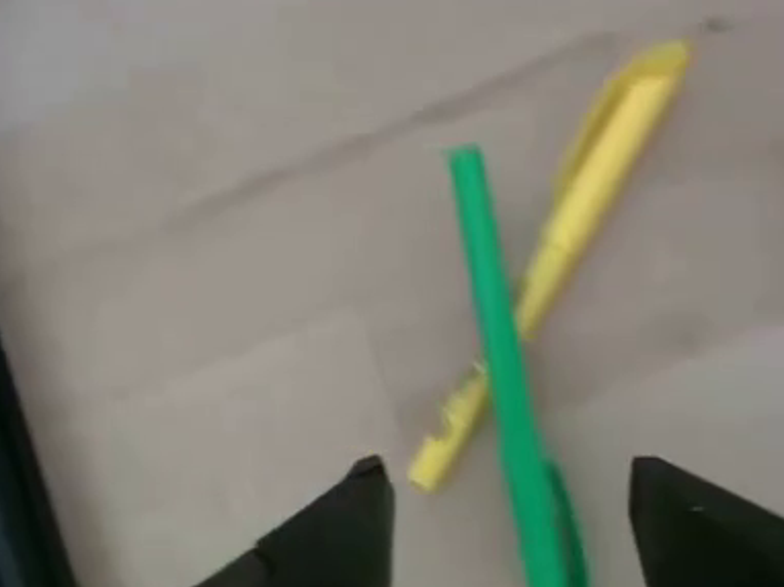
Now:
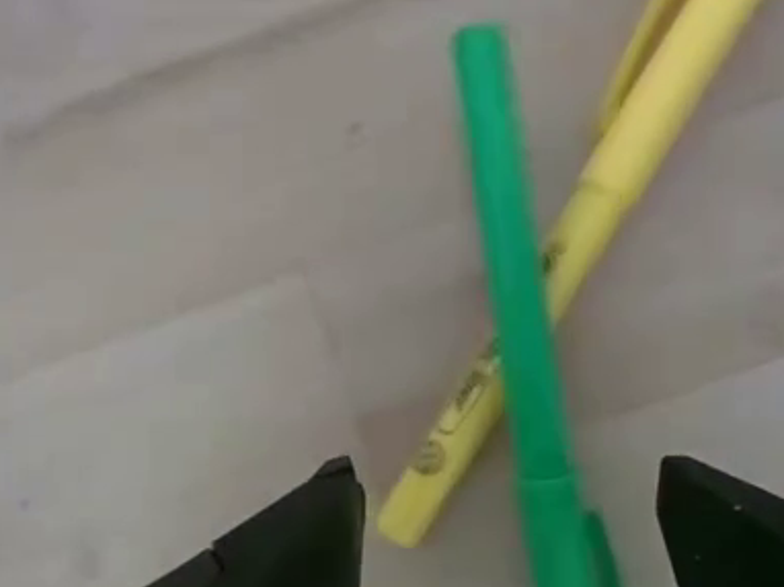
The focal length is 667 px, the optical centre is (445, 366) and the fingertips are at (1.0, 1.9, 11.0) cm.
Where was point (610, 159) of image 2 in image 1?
[560, 226]
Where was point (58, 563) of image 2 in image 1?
[199, 505]
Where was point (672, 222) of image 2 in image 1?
[608, 266]
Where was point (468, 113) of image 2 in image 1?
[460, 205]
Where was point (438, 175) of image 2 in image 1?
[445, 239]
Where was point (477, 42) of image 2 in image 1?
[464, 159]
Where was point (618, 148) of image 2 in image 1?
[566, 220]
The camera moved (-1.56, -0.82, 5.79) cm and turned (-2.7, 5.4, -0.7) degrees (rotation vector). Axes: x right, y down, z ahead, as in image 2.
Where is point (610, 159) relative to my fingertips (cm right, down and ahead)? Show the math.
Match in image 1: (560, 226)
Lens distortion: small
With the camera's turn undone = (560, 226) rotated by (2.7, -5.4, 0.7) degrees = (499, 196)
Shift in x = 499 - 610 = -111 px
Pixels from centre = 499 - 445 = 54 px
Depth = (focal length * move right - pixels from centre * move ahead) / shift = (667 * (-1.56) - 54 * 5.79) / (-111) = (-1040.52 - 312.66) / (-111) = -1353.18 / (-111) = 12.2 cm
Right of the camera = (x - centre x) * depth / focal length = (610 - 445) * 12.2 / 667 = 3.0 cm
Down from the camera = (y - centre y) * depth / focal length = (159 - 366) * 12.2 / 667 = -3.8 cm
Offset = (right, down, depth) - fingertips = (3.0, -3.8, 12.2) - (1.0, 1.9, 11.0) = (2.0, -5.7, 1.2) cm
Would the fingertips close on that exact spot? no
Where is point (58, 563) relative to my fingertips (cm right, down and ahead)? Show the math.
Match in image 1: (199, 505)
Lens distortion: small
With the camera's turn undone = (199, 505) rotated by (2.7, -5.4, 0.7) degrees = (126, 474)
Shift in y = 474 - 563 = -89 px
Pixels from centre = 474 - 366 = 108 px
Depth = (focal length * move down - pixels from centre * move ahead) / shift = (667 * (-0.82) - 108 * 5.79) / (-89) = (-546.94 - 625.32) / (-89) = -1172.26 / (-89) = 13.2 cm
Right of the camera = (x - centre x) * depth / focal length = (58 - 445) * 13.2 / 667 = -7.7 cm
Down from the camera = (y - centre y) * depth / focal length = (563 - 366) * 13.2 / 667 = 3.9 cm
Offset = (right, down, depth) - fingertips = (-7.7, 3.9, 13.2) - (1.0, 1.9, 11.0) = (-8.7, 2.0, 2.2) cm
Would the fingertips close on that exact spot? no
